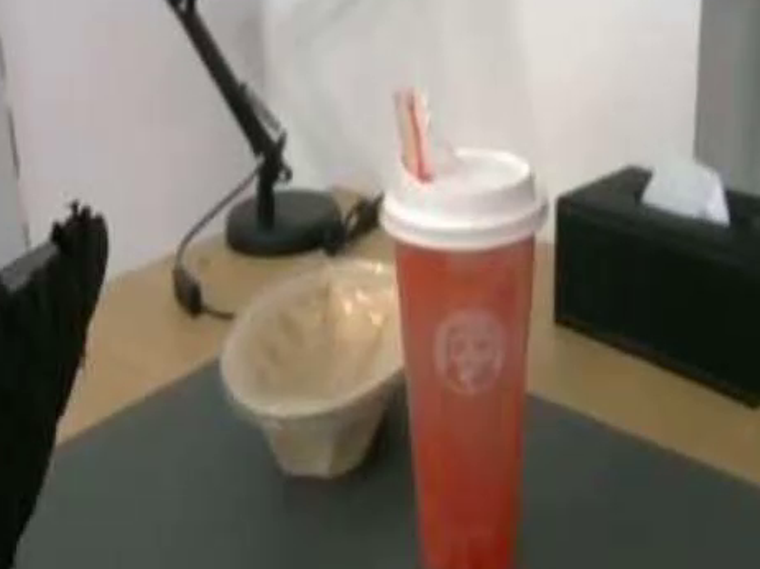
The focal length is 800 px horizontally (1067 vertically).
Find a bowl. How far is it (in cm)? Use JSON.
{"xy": [315, 364], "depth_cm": 64.2}
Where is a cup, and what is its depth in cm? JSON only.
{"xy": [468, 377], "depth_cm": 42.1}
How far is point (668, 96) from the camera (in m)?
0.821
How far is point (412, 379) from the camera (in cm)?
44.3
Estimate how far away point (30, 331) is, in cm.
9.2
